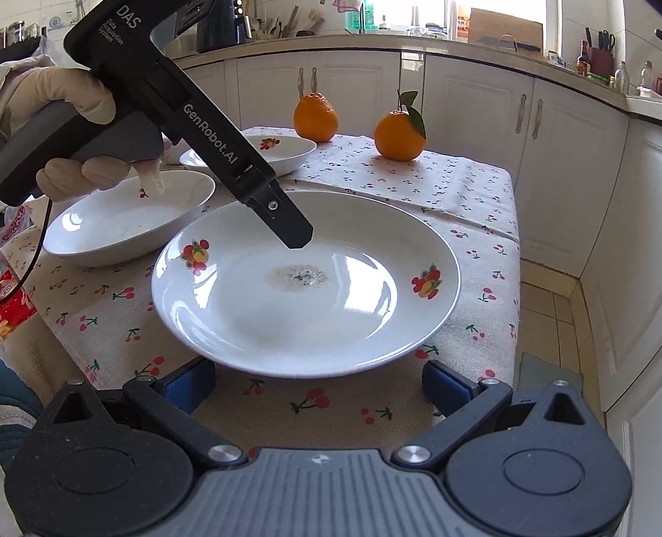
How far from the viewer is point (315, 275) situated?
213mm

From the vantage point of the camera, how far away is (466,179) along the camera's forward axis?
0.427 m

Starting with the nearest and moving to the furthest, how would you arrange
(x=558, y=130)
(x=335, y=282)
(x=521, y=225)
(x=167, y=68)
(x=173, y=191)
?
(x=167, y=68) → (x=335, y=282) → (x=173, y=191) → (x=558, y=130) → (x=521, y=225)

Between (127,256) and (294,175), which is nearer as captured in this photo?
(127,256)

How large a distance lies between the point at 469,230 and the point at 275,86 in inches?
48.71

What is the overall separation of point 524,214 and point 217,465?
1240 mm

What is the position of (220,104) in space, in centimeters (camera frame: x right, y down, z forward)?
(-53.8, -82.0, 137.2)

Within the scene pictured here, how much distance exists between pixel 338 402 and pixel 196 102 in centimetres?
14.9

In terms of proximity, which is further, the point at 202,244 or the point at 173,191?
the point at 173,191

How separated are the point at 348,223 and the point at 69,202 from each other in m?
0.324

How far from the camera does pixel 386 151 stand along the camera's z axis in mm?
472

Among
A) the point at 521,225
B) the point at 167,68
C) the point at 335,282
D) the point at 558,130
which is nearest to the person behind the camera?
the point at 167,68

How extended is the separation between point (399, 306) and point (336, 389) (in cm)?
6.7

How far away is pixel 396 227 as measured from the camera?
9.13 inches

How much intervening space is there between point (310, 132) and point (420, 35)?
113.9 cm

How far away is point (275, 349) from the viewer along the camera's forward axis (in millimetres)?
160

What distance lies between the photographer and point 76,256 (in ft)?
0.601

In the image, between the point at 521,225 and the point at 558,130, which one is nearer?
the point at 558,130

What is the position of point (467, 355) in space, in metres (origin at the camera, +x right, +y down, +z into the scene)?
(0.077, 0.048, 0.164)

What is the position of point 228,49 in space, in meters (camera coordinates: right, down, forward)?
(-0.449, -1.001, 1.145)

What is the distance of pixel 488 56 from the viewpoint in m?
0.767

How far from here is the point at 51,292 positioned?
7.58 inches

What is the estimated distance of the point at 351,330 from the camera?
0.569 feet
